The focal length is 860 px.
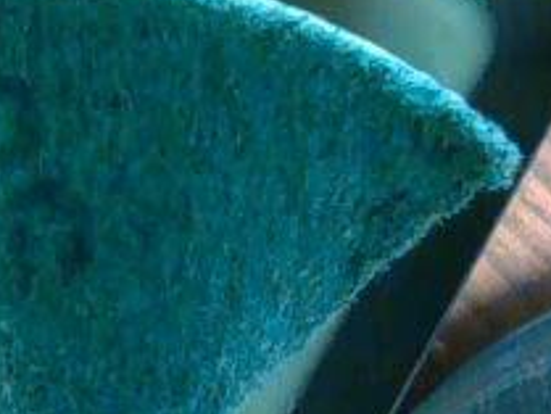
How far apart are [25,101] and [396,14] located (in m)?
0.23

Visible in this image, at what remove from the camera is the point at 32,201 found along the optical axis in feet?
0.21

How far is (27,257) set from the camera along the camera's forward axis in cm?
6.6

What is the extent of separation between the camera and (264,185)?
0.233 ft

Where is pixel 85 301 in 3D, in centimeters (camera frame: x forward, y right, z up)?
(6.7, -1.5, -0.8)

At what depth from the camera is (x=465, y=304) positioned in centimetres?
28.3

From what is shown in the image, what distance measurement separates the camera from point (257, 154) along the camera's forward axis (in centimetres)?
7.1

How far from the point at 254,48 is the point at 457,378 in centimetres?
21.9

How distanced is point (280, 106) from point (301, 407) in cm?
19.2

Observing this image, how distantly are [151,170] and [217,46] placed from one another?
0.01 m

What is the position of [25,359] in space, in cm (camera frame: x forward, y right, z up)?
(6.6, -2.0, -1.2)

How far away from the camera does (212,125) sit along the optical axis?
69 millimetres

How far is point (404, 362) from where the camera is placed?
230mm

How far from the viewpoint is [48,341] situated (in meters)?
0.07

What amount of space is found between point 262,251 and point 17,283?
20mm

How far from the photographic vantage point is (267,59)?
0.07m

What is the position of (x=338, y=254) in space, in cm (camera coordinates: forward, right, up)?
(7.5, 0.5, -0.4)
